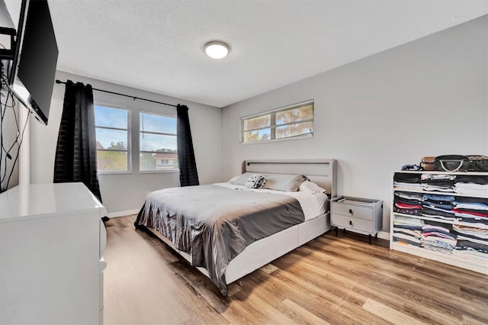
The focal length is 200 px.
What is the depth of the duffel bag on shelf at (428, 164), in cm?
227.3
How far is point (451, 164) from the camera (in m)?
2.102
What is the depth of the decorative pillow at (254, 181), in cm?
368.8
